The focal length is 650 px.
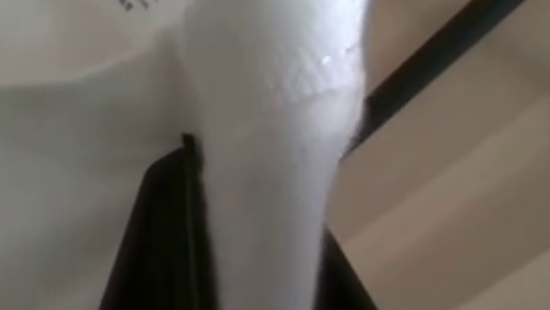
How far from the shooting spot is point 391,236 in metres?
0.814

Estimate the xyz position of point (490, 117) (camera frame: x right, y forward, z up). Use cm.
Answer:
(21.6, 71.9, 3.7)

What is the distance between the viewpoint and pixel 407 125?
0.737 m

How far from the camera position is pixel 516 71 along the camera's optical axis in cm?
69.1

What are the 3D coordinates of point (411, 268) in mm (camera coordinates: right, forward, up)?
(164, 833, -141)

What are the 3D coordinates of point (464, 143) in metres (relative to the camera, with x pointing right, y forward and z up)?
(0.196, 0.738, 0.011)

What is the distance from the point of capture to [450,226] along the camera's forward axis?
794 mm

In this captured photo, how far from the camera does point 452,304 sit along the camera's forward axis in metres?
0.848

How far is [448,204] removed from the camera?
77.9cm

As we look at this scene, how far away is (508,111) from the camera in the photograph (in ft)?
2.338

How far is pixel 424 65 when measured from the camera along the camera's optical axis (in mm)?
386

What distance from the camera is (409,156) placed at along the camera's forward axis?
75.6cm
